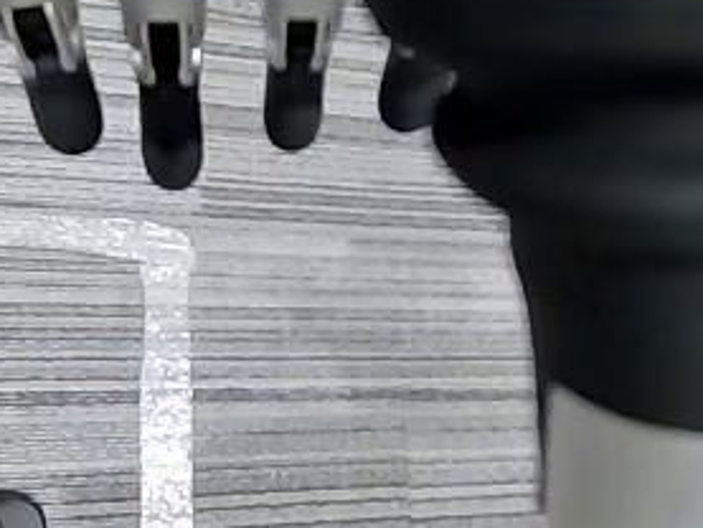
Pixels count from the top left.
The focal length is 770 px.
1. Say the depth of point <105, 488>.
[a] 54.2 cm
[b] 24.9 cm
a
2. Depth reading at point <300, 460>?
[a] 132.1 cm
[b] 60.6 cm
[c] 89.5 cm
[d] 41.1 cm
b
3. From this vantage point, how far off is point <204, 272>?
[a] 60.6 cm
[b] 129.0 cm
a
